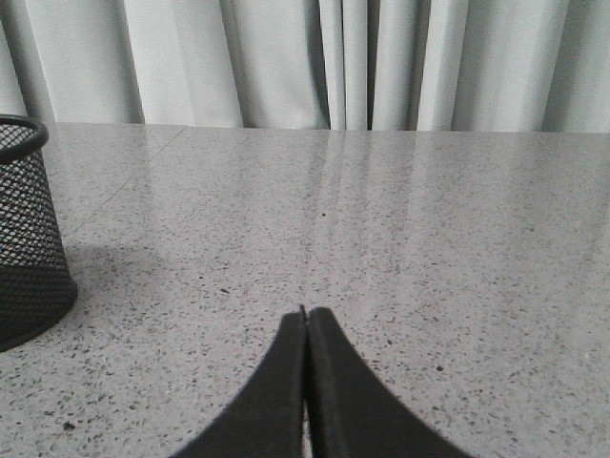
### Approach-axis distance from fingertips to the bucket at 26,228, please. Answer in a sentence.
Along the gripper's pointing direction, the bucket at 26,228 lies ahead of the fingertips by 11.3cm.

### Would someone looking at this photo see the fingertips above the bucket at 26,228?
No.

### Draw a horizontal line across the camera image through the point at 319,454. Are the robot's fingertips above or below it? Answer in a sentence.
The robot's fingertips appear above the point at 319,454 in the camera image.

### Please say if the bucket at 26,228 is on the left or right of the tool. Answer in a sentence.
The lateral correction needed for the bucket at 26,228 is to the left.

